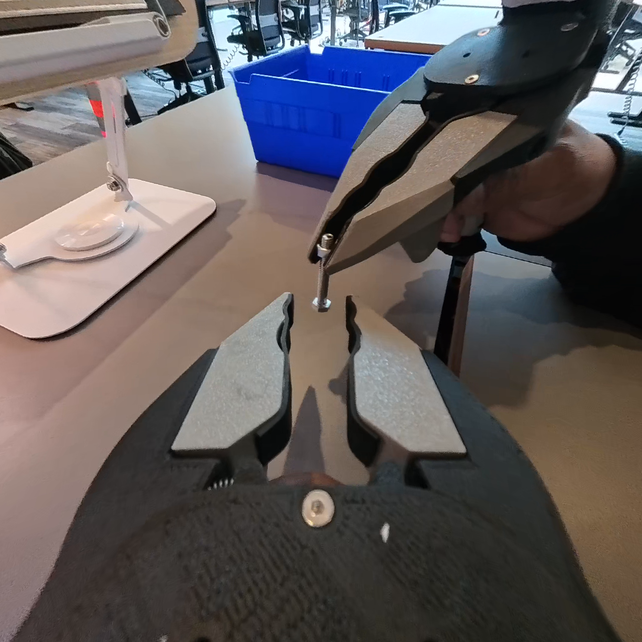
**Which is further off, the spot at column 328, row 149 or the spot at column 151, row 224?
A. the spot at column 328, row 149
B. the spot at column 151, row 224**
A.

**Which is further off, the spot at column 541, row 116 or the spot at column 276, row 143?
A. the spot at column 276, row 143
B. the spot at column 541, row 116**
A.

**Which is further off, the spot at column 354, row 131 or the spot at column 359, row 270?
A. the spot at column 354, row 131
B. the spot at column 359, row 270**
A.

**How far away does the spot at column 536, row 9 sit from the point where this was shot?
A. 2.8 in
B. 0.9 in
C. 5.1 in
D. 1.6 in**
C.

